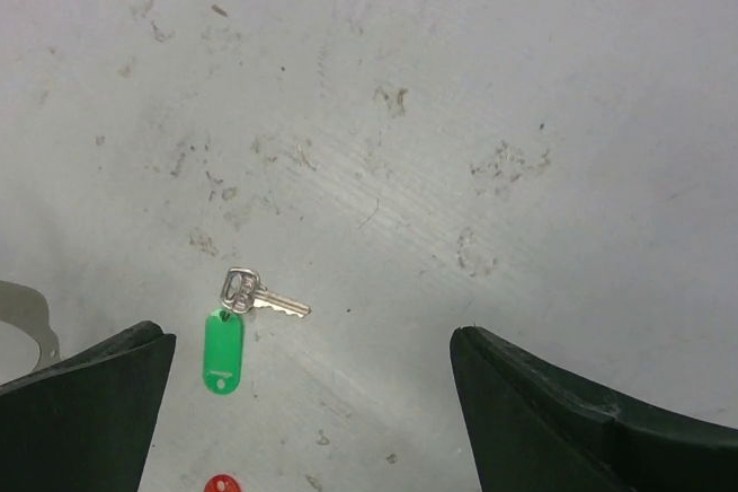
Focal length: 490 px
What's the distance between the green tag near x=224, y=324 and the red tag near x=224, y=484 in cm? Number only. 9.0
What's the camera depth reading for the silver key in cm? Number only. 27.8
Please tell me how long the green tag near x=224, y=324 is. (in cm) Number only. 4.8
